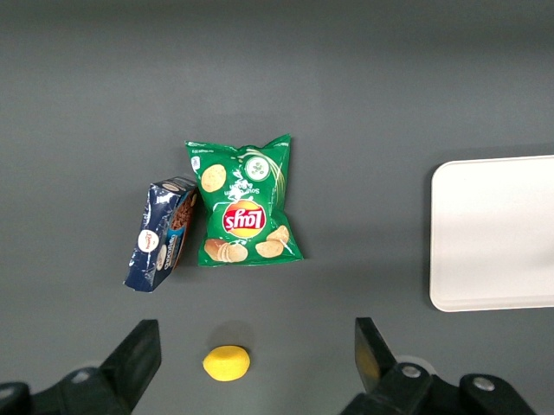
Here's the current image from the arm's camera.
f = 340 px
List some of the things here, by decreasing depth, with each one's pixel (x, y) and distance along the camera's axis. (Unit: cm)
1. yellow lemon: [227, 362]; 55.8 cm
2. white rectangular tray: [492, 220]; 54.7 cm
3. green chip bag: [242, 189]; 49.3 cm
4. dark blue snack box: [168, 213]; 44.6 cm

